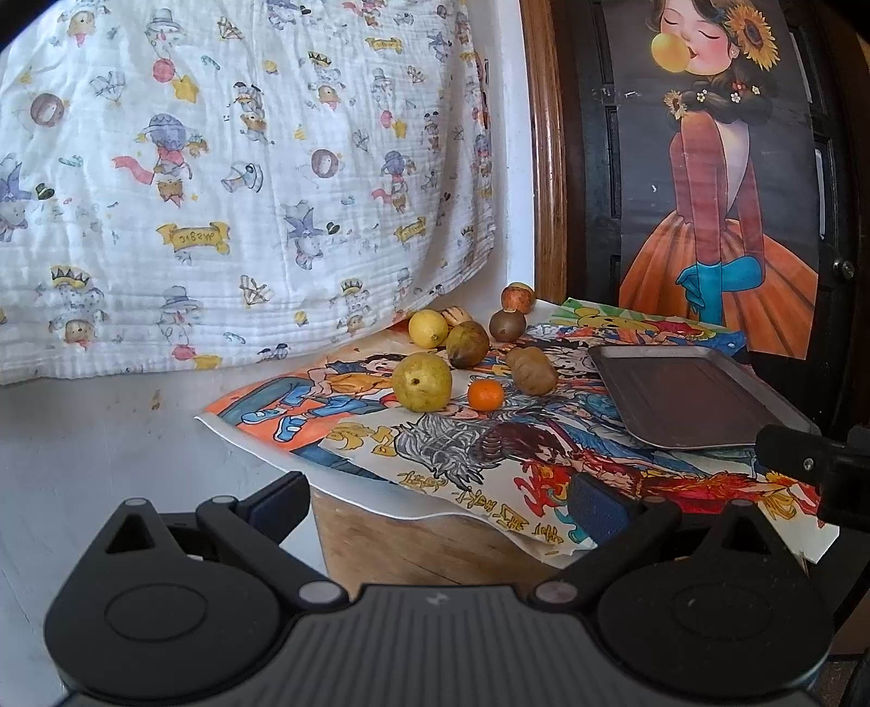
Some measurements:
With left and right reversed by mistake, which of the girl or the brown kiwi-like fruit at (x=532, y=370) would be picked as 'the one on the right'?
the brown kiwi-like fruit
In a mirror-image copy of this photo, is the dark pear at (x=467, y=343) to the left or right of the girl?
right
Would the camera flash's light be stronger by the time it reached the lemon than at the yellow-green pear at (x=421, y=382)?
no
